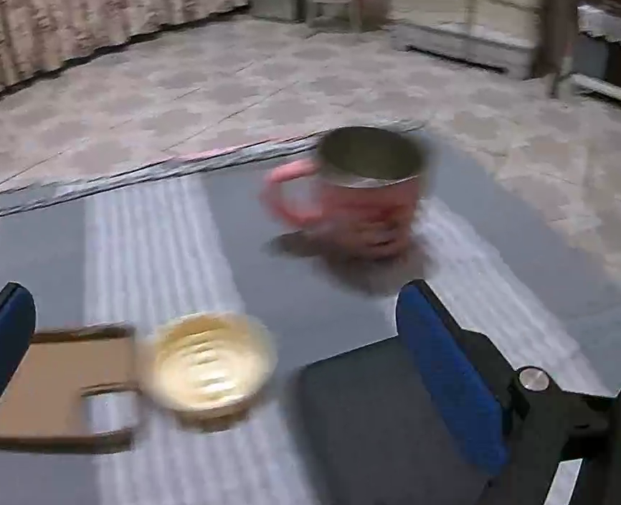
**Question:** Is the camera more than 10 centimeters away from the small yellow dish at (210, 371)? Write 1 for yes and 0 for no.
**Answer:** 1

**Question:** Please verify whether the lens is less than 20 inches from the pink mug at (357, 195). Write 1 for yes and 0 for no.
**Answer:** 1

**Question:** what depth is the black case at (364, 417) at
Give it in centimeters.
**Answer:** 19.9 centimeters

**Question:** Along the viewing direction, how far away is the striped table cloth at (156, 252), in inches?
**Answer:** 11.7 inches

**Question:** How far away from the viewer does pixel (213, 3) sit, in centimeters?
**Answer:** 244.8 centimeters

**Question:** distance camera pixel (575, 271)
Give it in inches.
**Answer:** 11.2 inches

